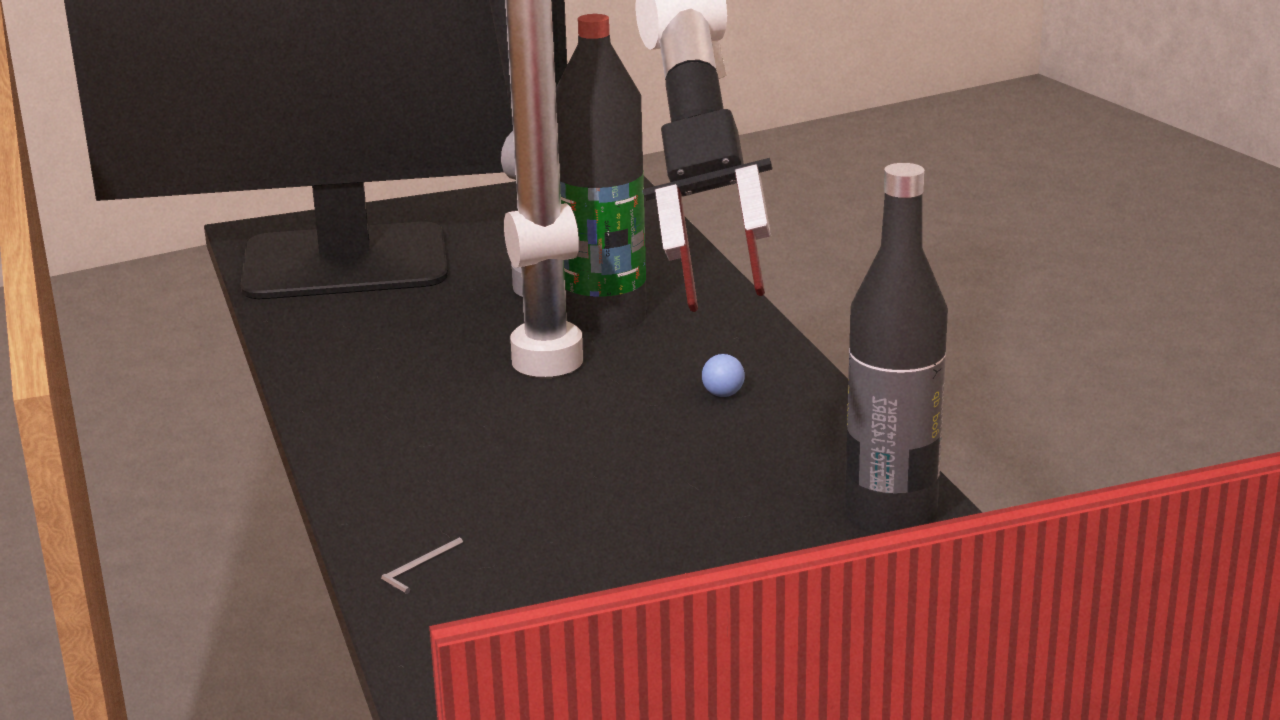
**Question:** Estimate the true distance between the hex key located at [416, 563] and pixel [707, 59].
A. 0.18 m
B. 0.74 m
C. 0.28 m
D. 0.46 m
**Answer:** D

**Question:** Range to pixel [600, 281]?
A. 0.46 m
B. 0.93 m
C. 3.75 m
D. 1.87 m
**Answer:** D

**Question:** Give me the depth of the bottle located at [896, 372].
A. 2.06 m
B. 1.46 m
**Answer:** B

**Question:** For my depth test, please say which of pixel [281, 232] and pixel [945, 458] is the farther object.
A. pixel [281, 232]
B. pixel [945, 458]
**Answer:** B

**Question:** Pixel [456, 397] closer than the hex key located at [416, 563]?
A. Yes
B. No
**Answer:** B

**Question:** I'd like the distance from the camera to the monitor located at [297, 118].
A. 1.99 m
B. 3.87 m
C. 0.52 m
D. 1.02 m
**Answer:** A

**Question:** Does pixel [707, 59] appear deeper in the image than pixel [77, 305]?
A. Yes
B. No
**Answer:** B

